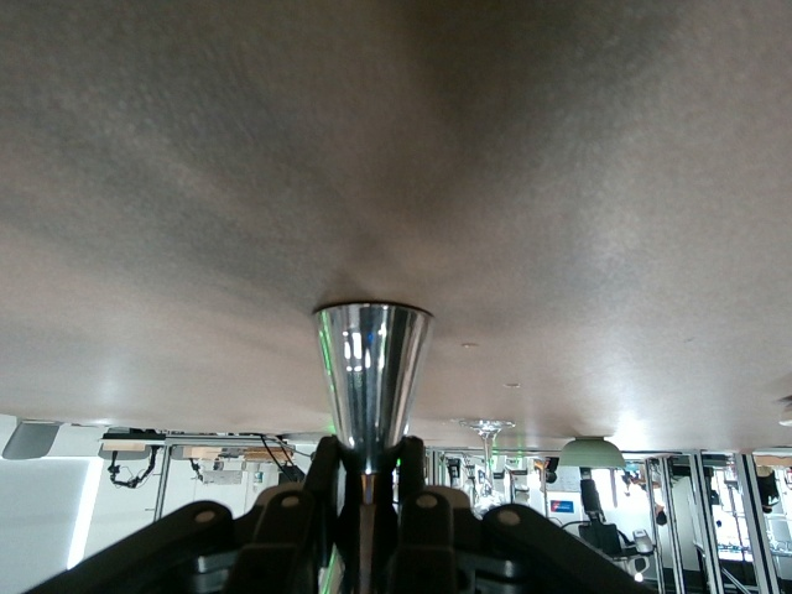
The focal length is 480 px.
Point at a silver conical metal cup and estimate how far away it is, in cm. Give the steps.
Pixel: (373, 343)
Endpoints: (374, 303), (374, 473)
Size in pixels = 473 - 303 = 170 px
Physical size ≈ 5.1 cm
Distance = focal length · physical size / size in pixels = 480 · 5.1 / 170 = 14.4 cm
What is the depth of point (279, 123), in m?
0.067
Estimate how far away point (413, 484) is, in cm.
13.0
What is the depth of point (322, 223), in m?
0.096
